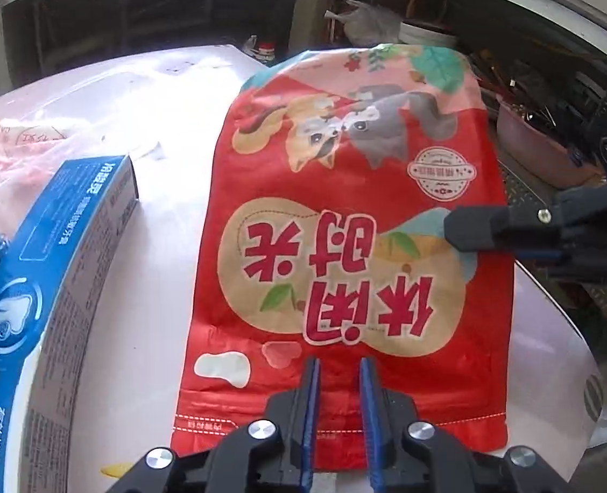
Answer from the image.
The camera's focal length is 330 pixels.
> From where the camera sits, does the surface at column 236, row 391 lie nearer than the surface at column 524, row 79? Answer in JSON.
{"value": true}
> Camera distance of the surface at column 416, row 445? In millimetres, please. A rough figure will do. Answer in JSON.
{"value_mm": 63}
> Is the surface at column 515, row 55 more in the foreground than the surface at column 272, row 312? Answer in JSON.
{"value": false}
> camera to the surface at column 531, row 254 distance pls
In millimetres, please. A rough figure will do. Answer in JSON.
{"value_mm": 103}
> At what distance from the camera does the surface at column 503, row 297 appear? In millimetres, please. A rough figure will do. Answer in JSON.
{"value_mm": 115}
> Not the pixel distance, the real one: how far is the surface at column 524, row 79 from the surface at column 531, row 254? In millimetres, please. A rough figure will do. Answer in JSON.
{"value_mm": 798}
